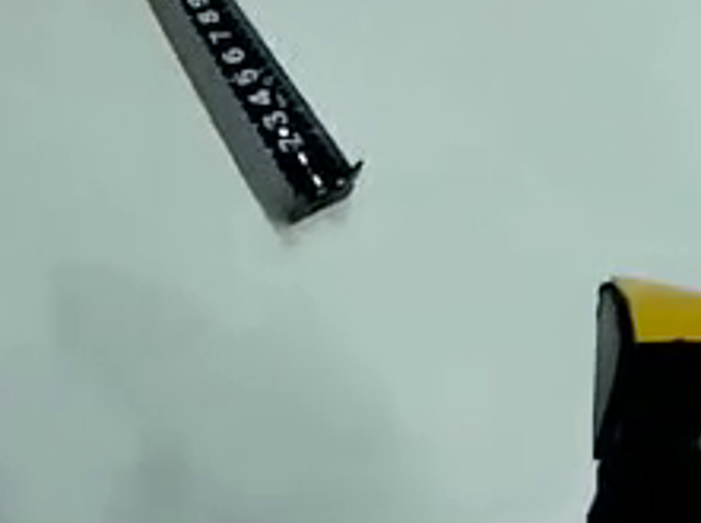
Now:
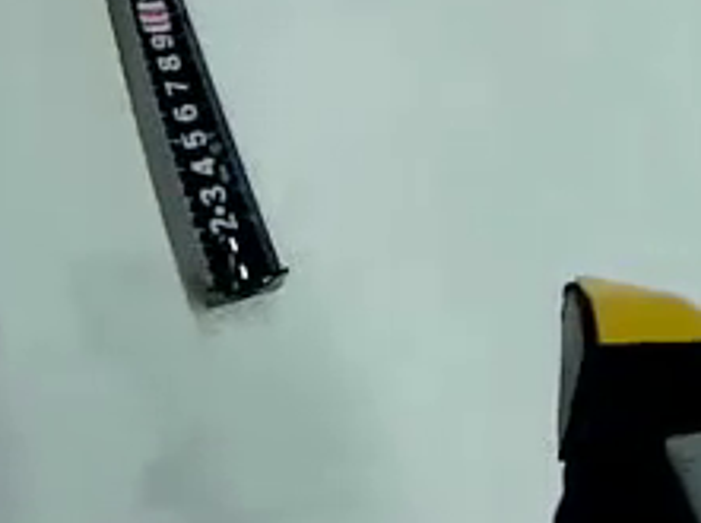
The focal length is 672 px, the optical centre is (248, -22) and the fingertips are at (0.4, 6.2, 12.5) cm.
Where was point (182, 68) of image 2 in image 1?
[221, 19]
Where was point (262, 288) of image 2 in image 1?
[337, 194]
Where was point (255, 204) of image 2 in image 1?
[315, 119]
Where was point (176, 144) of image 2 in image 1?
[231, 82]
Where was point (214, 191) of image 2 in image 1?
[274, 116]
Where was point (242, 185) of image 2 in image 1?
[300, 106]
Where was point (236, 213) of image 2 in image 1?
[299, 131]
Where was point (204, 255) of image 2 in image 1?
[280, 173]
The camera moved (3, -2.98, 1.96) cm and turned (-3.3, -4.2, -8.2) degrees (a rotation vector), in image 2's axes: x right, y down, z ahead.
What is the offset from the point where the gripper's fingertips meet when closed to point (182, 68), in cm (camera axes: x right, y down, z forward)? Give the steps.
In image 1: (221, 19)
Lens distortion: small
Without the rotation = (221, 19) rotated by (3.3, 4.2, 8.2) degrees = (267, -20)
Disparity in y = -20 − 68 = -88 px
Pixels from centre = -20 − (-22) = 2 px
Depth = (focal length × move down − pixels from centre × move ahead) / disparity = (672 × (-2.98) − 2 × 1.96) / (-88) = (-2002.56 − 3.92) / (-88) = -2006.48 / (-88) = 22.8 cm
Right of the camera = (x − centre x) × depth / focal length = (182 − 248) × 22.8 / 672 = -2.2 cm
Down from the camera = (y − centre y) × depth / focal length = (68 − (-22)) × 22.8 / 672 = 3.1 cm
Offset = (right, down, depth) − fingertips = (-2.2, 3.1, 22.8) − (0.4, 6.2, 12.5) = (-2.6, -3.1, 10.3) cm
Would the fingertips close on that exact spot? no
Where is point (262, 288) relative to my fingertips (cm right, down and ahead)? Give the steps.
In image 1: (337, 194)
Lens distortion: too large to triangulate
Depth ≈ 18.8 cm
Right of the camera ≈ 0.4 cm
Down from the camera ≈ 9.4 cm
Offset = (right, down, depth) − fingertips = (0.4, 9.4, 18.8) − (0.4, 6.2, 12.5) = (0.0, 3.2, 6.3) cm
Would the fingertips close on that exact spot? no
